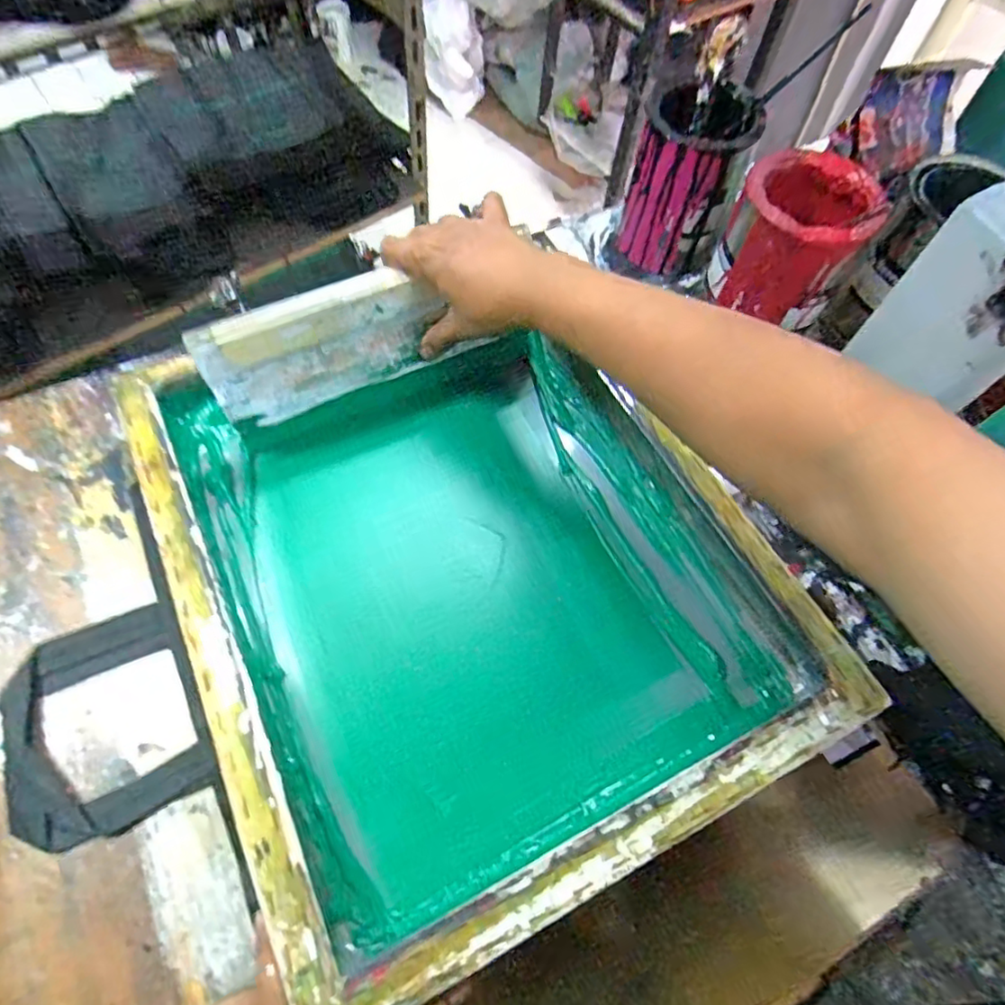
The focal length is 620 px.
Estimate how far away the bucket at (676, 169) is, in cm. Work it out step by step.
Edges: (725, 80), (664, 283)
True size ~ 20.9 cm
Size in pixels = sqrt((725 - 664)**2 + (283 - 80)**2) = 212 px
Depth = focal length * true size / size in pixels = 620 * 20.9 / 212 = 61.1 cm
